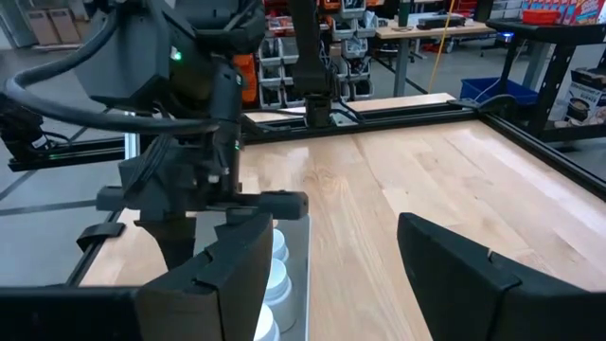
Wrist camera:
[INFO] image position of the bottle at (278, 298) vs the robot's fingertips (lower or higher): lower
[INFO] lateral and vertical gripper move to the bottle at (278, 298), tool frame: left: 1.3 inches and down: 5.9 inches
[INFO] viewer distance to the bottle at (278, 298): 10.9 inches
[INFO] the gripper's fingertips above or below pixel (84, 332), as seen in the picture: above
